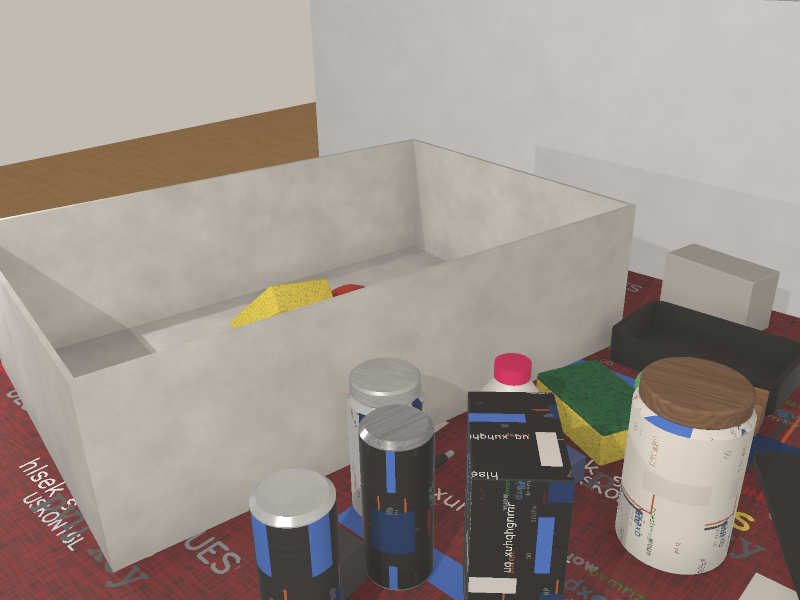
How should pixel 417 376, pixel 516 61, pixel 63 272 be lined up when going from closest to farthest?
1. pixel 417 376
2. pixel 63 272
3. pixel 516 61

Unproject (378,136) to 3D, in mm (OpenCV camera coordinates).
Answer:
(-43, -327, 1515)

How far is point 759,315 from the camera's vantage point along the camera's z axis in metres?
0.904

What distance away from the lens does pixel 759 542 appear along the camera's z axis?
0.602m

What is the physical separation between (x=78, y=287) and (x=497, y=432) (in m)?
0.622

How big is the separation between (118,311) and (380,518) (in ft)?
1.766

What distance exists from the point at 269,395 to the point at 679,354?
443 mm

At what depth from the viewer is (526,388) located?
608 mm

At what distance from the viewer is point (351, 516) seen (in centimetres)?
63.6

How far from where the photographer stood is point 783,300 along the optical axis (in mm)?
1078

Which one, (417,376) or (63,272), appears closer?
(417,376)

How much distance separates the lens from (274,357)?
606 mm

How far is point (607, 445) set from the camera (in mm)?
682

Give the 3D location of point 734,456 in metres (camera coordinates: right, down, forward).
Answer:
(0.231, 0.108, 0.523)

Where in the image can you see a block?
[720, 285]

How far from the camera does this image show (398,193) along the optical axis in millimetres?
1134

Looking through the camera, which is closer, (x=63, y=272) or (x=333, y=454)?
(x=333, y=454)

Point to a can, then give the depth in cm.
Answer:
(397,495), 52.0 cm

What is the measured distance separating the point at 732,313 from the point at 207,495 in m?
0.636
